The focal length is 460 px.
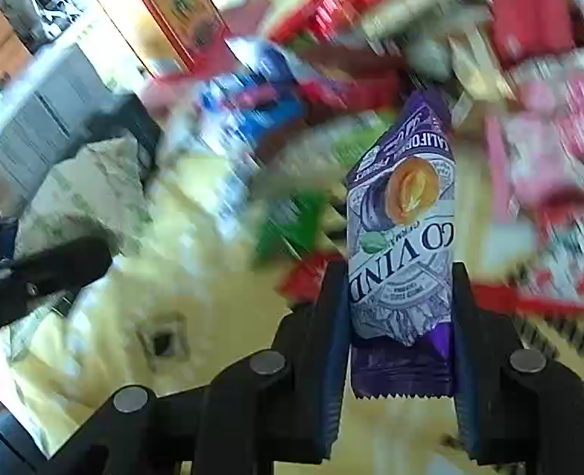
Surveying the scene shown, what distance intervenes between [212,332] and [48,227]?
0.12 m

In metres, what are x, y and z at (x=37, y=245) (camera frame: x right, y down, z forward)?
(-0.110, 0.008, 0.175)

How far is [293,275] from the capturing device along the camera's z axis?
0.27m

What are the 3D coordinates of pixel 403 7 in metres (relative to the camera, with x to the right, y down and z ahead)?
(0.065, -0.141, 0.251)

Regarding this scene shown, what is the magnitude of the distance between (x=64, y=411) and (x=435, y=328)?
308mm

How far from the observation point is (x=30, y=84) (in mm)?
324

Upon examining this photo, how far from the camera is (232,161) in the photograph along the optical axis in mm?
346

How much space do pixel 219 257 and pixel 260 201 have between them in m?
0.05

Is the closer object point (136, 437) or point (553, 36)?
point (136, 437)

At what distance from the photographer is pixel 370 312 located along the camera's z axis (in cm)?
10.2

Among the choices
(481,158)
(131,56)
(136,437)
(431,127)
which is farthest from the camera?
(131,56)

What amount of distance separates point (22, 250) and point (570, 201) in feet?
0.81

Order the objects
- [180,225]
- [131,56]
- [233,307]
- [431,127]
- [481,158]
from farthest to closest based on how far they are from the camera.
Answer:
[131,56], [180,225], [233,307], [481,158], [431,127]

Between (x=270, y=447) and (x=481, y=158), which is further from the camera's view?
(x=481, y=158)

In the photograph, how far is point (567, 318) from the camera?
0.565 feet

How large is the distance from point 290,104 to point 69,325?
0.801 feet

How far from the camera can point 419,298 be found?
0.10m

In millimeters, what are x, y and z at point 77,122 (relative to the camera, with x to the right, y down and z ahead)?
(-188, -88, 354)

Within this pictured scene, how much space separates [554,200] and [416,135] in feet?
0.39

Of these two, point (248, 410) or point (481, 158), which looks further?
point (481, 158)

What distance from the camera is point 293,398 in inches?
3.09

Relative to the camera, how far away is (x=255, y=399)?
77 millimetres

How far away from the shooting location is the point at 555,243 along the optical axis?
0.605 ft
